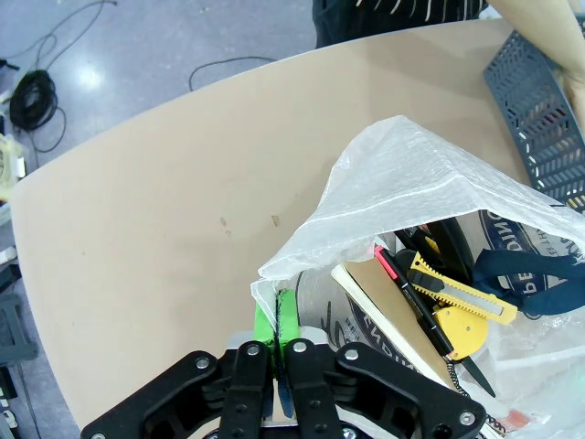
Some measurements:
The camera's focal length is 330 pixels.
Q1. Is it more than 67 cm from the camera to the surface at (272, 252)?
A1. Nope

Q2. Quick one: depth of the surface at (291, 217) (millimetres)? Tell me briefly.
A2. The range from the camera to the surface at (291, 217) is 367 mm.

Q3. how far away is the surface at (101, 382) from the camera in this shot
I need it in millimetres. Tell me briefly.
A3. The camera is separated from the surface at (101, 382) by 344 mm.

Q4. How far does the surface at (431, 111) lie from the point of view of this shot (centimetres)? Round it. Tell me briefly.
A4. The camera is separated from the surface at (431, 111) by 38 cm.

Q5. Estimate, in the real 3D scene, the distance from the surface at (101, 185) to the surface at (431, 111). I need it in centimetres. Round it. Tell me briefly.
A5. A string stretched from the surface at (101, 185) to the surface at (431, 111) would measure 43 cm.

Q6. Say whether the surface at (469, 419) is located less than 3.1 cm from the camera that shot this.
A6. Nope

